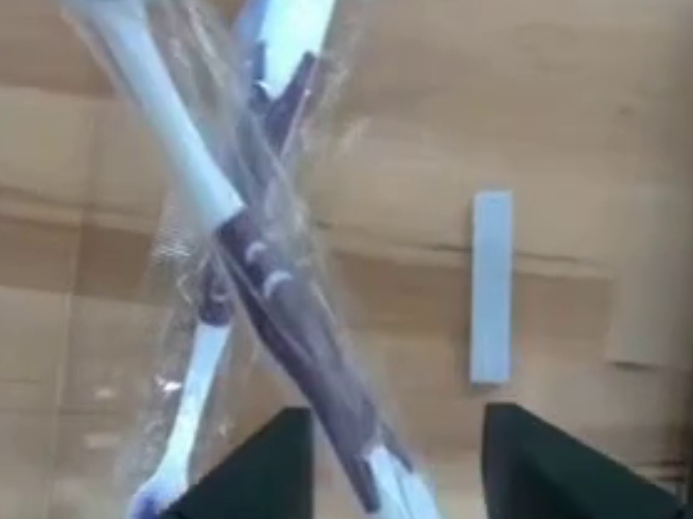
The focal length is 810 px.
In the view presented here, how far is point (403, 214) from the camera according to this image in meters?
0.189

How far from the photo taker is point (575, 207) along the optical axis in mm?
195

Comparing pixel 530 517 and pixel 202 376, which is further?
pixel 202 376

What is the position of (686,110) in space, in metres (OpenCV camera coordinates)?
(0.083, -0.036, 0.200)

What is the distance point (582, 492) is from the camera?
0.251 ft

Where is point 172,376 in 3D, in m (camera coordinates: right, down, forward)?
(-0.039, 0.026, 0.180)

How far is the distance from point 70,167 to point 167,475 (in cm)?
7.2

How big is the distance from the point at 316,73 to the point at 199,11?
1.14 inches

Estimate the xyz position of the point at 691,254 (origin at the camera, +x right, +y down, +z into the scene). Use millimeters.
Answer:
(85, -1, 199)

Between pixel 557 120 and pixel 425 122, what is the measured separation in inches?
1.27

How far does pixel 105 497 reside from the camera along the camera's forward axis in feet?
0.584

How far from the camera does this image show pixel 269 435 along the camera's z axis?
0.092 m

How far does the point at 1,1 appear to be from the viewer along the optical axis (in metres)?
0.179

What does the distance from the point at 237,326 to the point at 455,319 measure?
5.1 cm

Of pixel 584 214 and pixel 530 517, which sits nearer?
pixel 530 517

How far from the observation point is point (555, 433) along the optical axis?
0.306ft

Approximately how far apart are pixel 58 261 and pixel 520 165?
109 millimetres

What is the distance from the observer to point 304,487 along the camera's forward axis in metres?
0.086

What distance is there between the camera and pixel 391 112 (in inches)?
7.48

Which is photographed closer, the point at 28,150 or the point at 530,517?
the point at 530,517

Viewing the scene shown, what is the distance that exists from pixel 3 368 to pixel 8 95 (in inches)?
2.38
